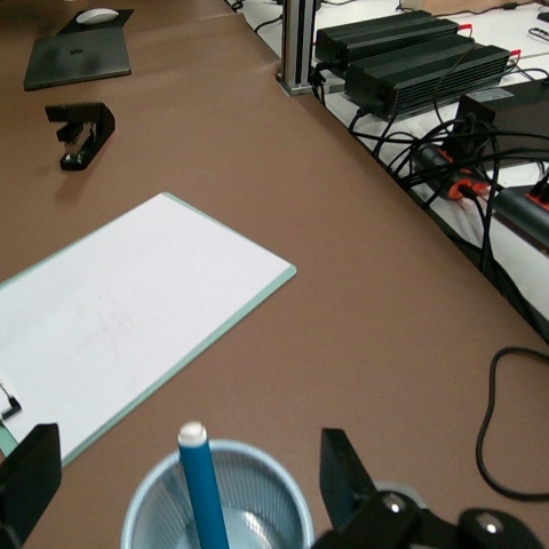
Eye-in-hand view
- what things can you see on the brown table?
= clipboard with paper, stapler, closed laptop, mouse, mesh cup, marker, black cable
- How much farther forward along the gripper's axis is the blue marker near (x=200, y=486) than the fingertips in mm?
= 51
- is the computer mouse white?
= yes, the mouse is white.
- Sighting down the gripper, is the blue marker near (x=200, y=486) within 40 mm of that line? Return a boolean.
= False
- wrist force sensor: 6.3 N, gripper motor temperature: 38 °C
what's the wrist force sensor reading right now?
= 6.3 N
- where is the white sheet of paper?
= it's on the light green clipboard.
